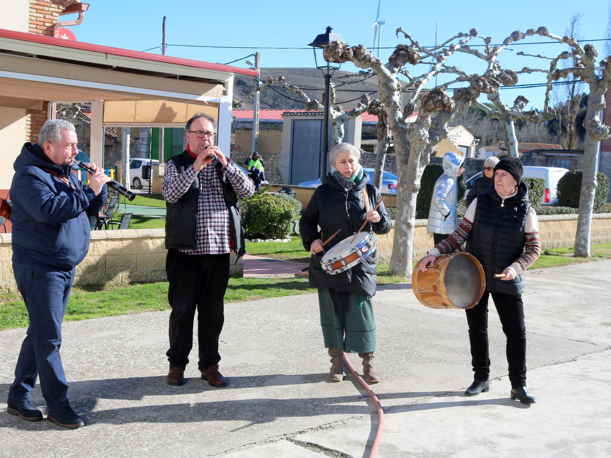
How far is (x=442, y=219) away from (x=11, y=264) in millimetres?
5190

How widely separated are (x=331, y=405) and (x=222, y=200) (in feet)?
5.32

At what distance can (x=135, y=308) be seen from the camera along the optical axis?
21.9 ft

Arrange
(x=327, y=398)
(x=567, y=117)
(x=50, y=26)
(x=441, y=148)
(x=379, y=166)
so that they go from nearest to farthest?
(x=327, y=398)
(x=50, y=26)
(x=379, y=166)
(x=441, y=148)
(x=567, y=117)

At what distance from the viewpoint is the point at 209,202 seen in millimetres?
4411

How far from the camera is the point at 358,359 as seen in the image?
17.6 feet

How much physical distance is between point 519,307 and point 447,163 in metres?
3.74

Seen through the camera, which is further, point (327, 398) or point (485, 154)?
point (485, 154)

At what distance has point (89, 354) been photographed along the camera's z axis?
5.07m

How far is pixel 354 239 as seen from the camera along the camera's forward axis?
14.8ft

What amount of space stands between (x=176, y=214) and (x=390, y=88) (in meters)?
5.91

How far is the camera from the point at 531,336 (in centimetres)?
634

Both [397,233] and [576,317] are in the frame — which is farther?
[397,233]

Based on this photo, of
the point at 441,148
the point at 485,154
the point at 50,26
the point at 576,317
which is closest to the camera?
the point at 576,317

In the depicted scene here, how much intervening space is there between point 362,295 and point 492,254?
984mm

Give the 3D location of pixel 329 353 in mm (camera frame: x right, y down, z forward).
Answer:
(188, 962, 4779)

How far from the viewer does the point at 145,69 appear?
361 inches

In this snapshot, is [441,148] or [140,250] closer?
[140,250]

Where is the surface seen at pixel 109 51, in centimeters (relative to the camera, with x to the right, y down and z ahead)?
(-271, -245, 852)

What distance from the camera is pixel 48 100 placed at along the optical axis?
41.9 feet

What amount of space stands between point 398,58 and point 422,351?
6.52 metres

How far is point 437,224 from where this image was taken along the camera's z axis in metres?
7.85

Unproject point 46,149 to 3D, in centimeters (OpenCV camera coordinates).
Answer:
(-151, -47, 359)
